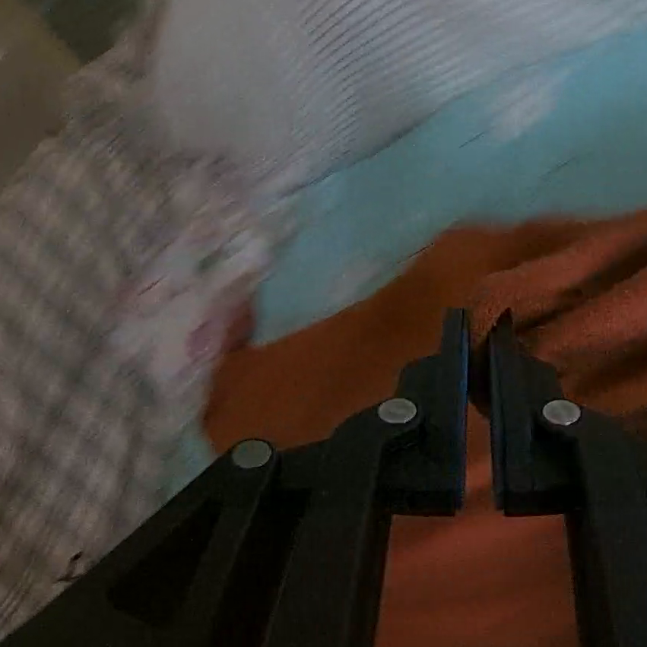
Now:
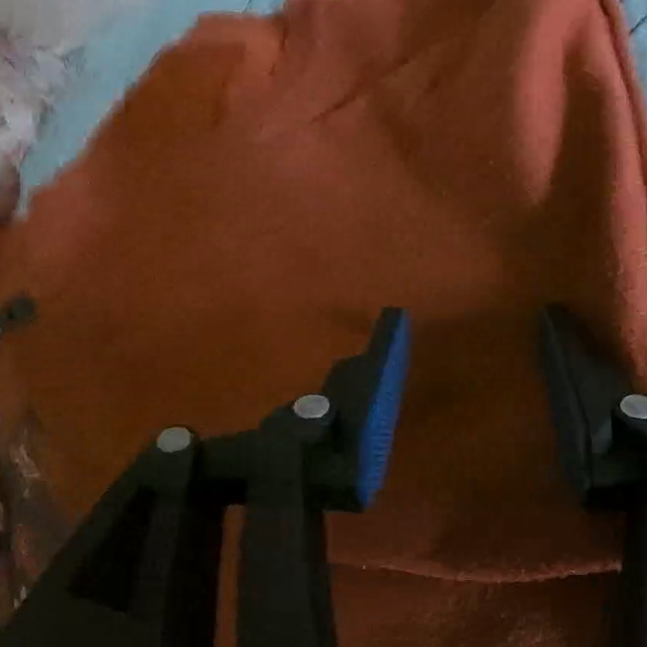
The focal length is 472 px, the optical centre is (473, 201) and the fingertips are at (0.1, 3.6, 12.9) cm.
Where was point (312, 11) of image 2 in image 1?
[576, 232]
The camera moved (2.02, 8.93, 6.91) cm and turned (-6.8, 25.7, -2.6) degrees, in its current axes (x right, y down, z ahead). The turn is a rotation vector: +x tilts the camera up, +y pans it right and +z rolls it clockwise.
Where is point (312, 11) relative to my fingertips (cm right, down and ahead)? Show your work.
In image 1: (576, 232)
Lens distortion: too large to triangulate
Depth by eye: about 22.2 cm
Right of the camera: about -8.4 cm
Down from the camera: about -10.0 cm
From the fingertips = (right, down, depth) - fingertips = (-8.4, -10.0, 22.2) - (0.1, 3.6, 12.9) = (-8.5, -13.6, 9.3) cm
Would the fingertips close on that exact spot? no
